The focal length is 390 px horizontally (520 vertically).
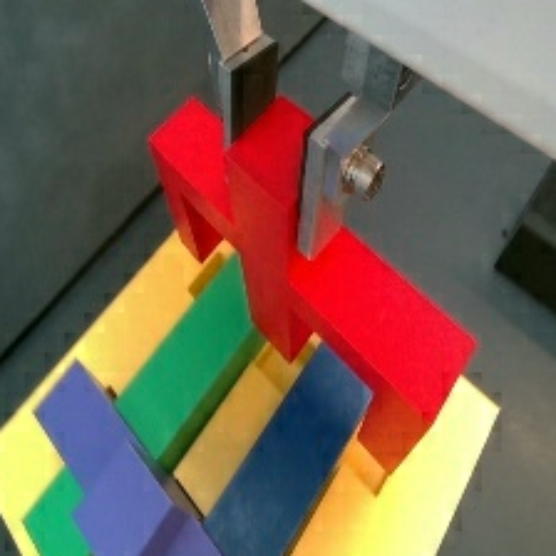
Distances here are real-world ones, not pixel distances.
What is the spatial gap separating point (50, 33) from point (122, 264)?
0.16 m

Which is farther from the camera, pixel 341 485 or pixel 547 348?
pixel 547 348

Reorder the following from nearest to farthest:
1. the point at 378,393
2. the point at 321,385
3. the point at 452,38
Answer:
1. the point at 452,38
2. the point at 378,393
3. the point at 321,385

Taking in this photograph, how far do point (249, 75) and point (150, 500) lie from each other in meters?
0.13

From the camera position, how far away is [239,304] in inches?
9.40

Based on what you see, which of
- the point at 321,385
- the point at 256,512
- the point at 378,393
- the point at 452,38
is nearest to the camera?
the point at 452,38

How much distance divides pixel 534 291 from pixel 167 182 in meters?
0.30

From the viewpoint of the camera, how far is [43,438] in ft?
0.77

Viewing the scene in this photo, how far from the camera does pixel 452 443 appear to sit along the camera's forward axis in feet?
0.76

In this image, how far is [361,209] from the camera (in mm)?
368

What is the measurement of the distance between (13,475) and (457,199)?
0.39 meters

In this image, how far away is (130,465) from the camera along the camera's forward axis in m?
0.16

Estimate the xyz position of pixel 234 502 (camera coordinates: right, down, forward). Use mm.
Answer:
(-22, 85, 195)

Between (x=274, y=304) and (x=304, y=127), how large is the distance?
64mm

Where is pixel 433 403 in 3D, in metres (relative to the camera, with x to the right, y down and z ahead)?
(0.053, 0.032, 0.135)

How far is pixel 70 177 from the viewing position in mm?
327

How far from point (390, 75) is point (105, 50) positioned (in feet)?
1.05

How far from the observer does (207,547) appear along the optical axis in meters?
0.18

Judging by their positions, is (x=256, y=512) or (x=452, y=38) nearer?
(x=452, y=38)

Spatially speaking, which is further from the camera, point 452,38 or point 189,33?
point 189,33

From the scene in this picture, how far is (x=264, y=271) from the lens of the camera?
0.17m

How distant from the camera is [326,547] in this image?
0.697 feet

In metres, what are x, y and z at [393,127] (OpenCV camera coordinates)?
(0.119, -0.117, 0.408)
